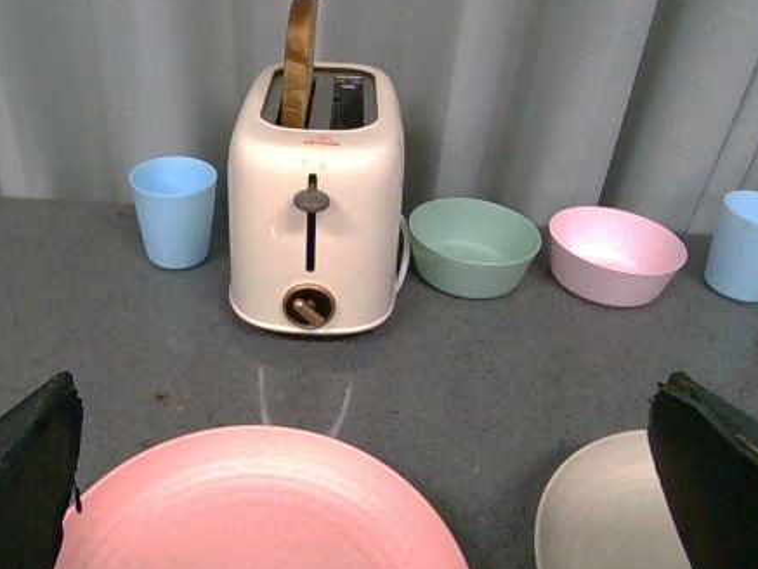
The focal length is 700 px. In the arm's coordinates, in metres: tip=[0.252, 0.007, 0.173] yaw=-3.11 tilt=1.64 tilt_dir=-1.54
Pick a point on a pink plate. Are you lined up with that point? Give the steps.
Pink plate: at (259, 545)
Going straight down, the gripper lands: below the picture
Offset right in the picture ~ -0.026 m
Offset up in the picture ~ 0.200 m
Picture right, in the arm's axes = (cos(yaw), sin(yaw)) = (cos(-3.11), sin(-3.11)) = (-1.000, -0.032)
Picture up, in the arm's axes = (-sin(yaw), cos(yaw)) = (0.032, -1.000)
Move = offset right * picture right + offset up * picture up = -0.026 * (-1.000, -0.032) + 0.200 * (0.032, -1.000) = (0.032, -0.199) m
New position = tip + move = (0.252, 0.007) + (0.032, -0.199) = (0.284, -0.192) m
Distance to move = sqrt(0.032**2 + (-0.199)**2) = 0.202 m
Lined up (within 0.02 m)? 0.202 >= 0.02, so no
